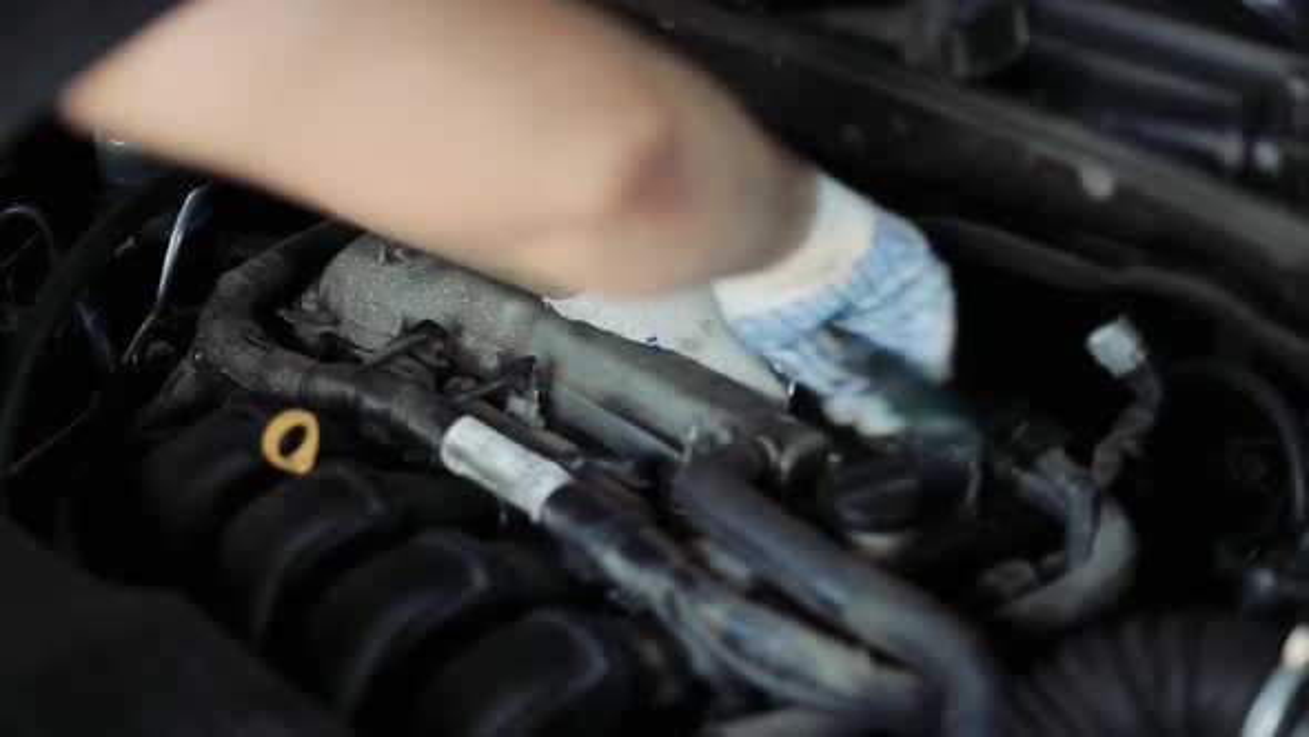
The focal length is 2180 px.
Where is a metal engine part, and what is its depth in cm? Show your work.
Location: (564, 356)
Endpoints: (325, 271), (817, 458)
Size in the image = √((817 - 325)² + (458 - 271)²) = 526 px
Real size ≈ 34.0 cm
Depth = focal length · real size / size in the image = 2180 · 34.0 / 526 = 140.9 cm
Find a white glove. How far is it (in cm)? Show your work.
Location: (848, 307)
Endpoints: (717, 283), (955, 327)
Size in the image = √((955 - 717)² + (327 - 283)²) = 242 px
Real size ≈ 14.0 cm
Depth = focal length · real size / size in the image = 2180 · 14.0 / 242 = 126.1 cm
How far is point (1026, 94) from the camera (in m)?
1.247
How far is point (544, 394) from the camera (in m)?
1.419
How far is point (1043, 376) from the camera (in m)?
1.340
